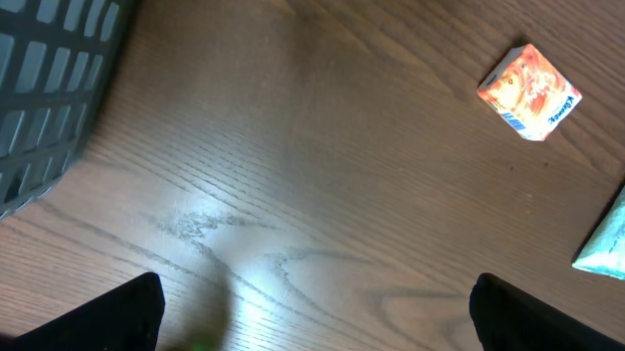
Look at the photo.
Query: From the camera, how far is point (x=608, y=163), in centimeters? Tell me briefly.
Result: 33.5cm, roughly.
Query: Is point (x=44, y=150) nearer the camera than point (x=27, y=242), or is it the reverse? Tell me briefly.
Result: The closer one is point (x=44, y=150).
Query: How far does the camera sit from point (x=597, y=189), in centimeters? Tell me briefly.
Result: About 34.1cm.
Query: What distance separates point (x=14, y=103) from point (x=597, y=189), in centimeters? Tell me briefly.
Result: It's about 48.8cm.
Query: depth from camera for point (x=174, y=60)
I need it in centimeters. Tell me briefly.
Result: Maybe 26.9cm.
